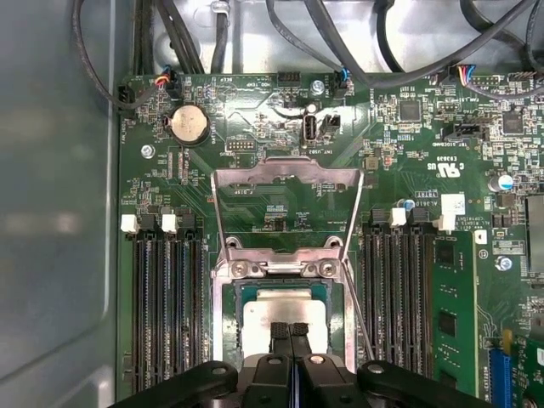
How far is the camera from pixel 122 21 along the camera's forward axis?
0.631 feet

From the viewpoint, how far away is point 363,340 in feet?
0.589

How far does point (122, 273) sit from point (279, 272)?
84mm

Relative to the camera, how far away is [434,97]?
0.619 feet

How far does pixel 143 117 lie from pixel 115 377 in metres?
0.143

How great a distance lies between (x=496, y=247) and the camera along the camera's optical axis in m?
0.184

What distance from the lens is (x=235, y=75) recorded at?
0.621 ft

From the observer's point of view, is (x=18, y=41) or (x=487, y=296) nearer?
(x=18, y=41)

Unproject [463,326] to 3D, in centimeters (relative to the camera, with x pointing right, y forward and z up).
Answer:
(8.9, 15.4, -5.5)

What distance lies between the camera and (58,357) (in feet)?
0.446

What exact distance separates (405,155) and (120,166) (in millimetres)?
158

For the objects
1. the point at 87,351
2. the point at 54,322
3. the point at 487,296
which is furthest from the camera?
the point at 487,296

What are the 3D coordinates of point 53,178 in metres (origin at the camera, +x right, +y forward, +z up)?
(-0.087, 0.134, 0.012)

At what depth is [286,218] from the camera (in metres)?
0.184

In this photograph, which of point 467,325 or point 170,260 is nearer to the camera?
point 467,325

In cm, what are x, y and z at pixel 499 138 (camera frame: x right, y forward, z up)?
(12.9, 18.7, 3.9)

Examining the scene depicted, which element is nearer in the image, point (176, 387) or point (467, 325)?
point (176, 387)

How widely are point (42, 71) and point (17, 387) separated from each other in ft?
0.374

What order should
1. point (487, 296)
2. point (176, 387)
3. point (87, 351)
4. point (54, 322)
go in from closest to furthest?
point (176, 387), point (54, 322), point (87, 351), point (487, 296)

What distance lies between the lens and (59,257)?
0.138 meters

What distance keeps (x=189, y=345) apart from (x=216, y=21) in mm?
192

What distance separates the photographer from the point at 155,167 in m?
0.186

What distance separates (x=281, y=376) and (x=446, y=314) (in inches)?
4.11
